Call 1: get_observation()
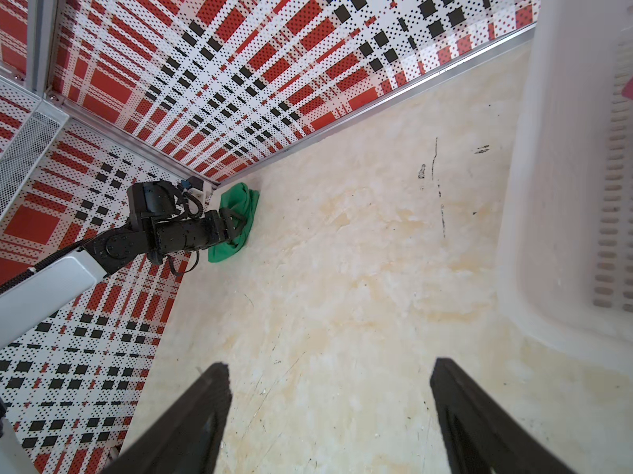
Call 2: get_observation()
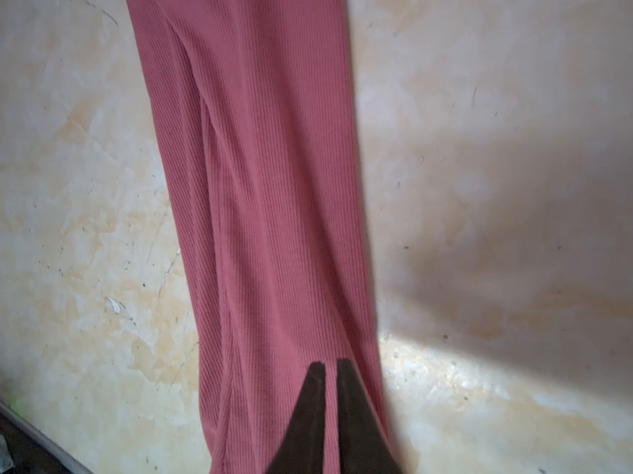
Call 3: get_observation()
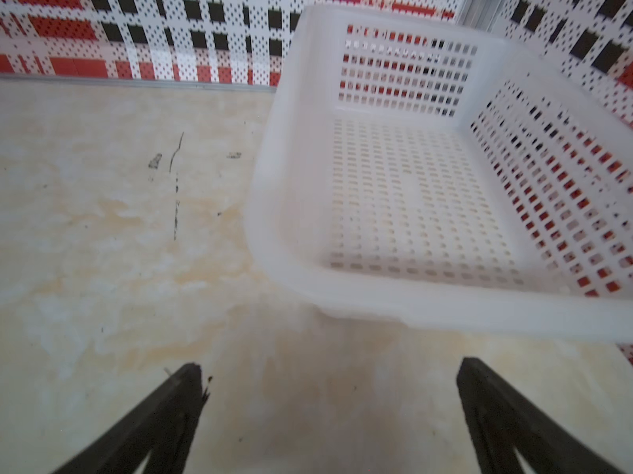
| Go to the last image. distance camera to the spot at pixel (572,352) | 0.194 meters |
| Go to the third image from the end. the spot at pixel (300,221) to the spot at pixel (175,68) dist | 0.401 meters |
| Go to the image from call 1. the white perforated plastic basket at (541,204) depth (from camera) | 0.177 meters |
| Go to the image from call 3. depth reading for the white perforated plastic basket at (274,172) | 0.128 meters |
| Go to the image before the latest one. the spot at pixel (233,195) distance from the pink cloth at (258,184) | 0.028 meters |
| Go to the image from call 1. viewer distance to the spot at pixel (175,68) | 0.562 meters |
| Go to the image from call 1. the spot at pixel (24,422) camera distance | 0.629 meters |
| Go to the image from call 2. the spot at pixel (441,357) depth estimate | 0.127 meters |
